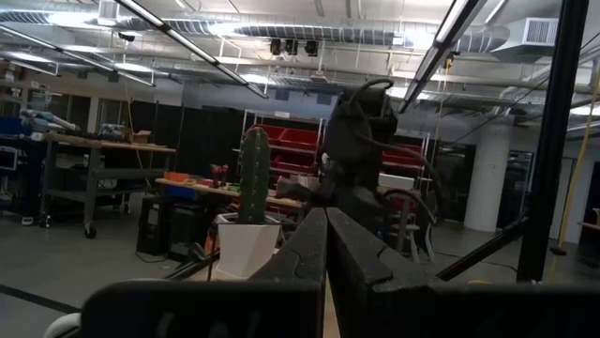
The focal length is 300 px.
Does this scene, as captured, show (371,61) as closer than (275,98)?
Yes

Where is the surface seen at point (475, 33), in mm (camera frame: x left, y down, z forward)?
(-1800, -1434, 3114)

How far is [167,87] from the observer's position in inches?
197.58

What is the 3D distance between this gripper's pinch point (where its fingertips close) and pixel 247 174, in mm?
586

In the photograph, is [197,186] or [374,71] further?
[374,71]

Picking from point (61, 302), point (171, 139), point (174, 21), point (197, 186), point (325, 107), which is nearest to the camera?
point (61, 302)

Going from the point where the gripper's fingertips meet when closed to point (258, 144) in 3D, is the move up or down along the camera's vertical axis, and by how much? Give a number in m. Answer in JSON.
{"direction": "up", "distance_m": 0.081}

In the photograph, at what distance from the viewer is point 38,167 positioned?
334.7cm

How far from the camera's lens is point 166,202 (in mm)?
3073

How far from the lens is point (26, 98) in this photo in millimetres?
4070

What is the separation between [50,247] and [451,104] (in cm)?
540.4

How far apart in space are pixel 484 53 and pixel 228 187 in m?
3.09

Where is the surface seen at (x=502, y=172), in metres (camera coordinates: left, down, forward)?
(-3.105, 0.006, 4.676)

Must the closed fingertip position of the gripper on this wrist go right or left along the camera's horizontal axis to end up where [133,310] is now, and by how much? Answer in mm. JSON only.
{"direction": "left", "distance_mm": 30}

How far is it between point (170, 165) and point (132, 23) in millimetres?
1828

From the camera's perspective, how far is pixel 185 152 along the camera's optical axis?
4194mm

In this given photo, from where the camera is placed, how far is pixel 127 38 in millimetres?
4313

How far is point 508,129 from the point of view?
15.499ft

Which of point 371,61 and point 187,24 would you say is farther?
point 371,61

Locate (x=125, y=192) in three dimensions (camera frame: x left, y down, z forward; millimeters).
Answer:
(2196, 261, 3744)

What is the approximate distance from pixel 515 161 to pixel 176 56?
5.48 m

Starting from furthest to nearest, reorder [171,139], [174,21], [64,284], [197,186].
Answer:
[171,139] > [174,21] > [197,186] > [64,284]

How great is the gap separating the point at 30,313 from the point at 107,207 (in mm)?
2556

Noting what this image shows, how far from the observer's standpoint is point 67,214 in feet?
11.58

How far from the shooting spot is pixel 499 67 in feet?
12.74

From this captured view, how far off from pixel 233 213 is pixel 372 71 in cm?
417.9

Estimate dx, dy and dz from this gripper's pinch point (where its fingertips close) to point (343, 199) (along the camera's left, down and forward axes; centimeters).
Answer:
(-4.7, 1.9, 31.1)
